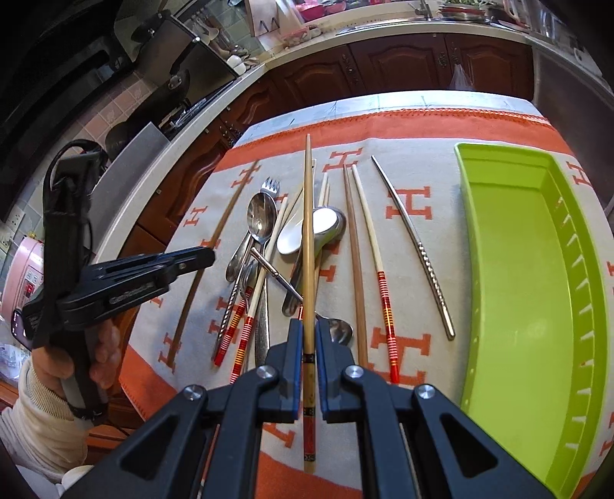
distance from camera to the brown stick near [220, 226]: 12.8 in
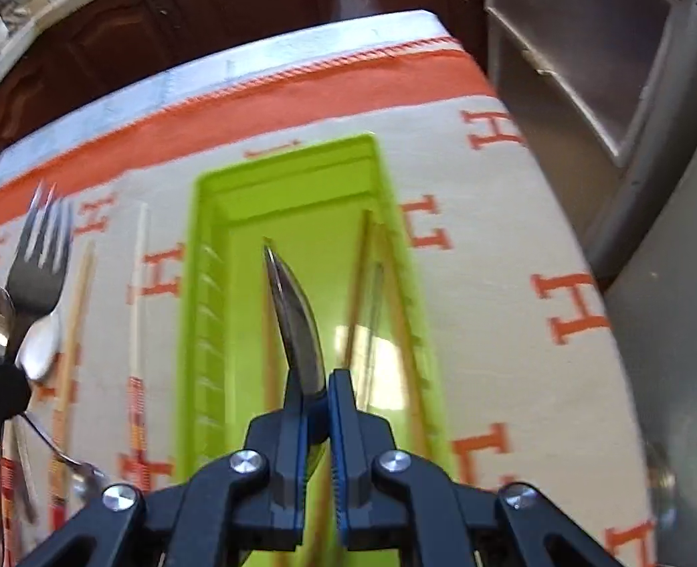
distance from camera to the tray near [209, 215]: 9.5 in
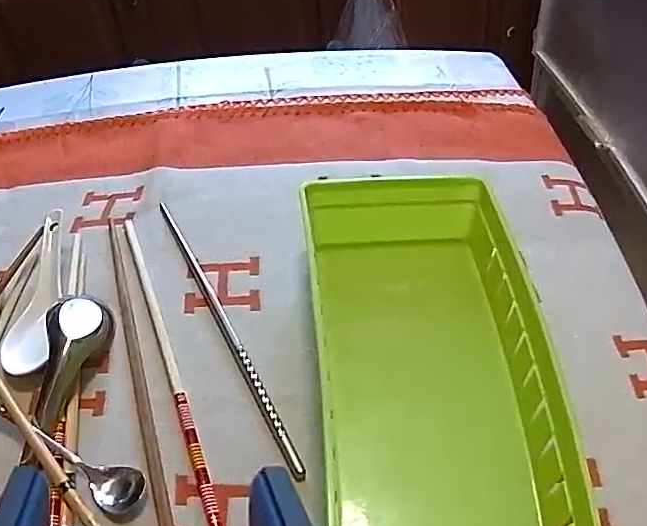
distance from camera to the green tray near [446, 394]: 12.5 in
